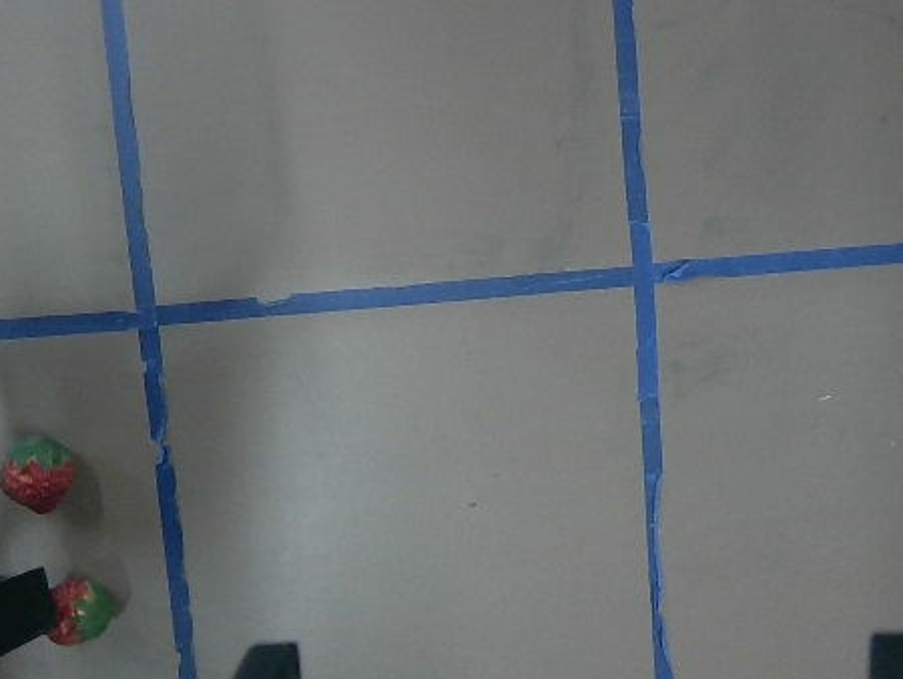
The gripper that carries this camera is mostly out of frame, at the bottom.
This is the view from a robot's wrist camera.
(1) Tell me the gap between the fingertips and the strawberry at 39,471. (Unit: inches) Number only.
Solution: 14.0
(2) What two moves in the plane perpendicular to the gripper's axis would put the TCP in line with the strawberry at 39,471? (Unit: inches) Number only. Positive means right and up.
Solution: -9.2, -1.5
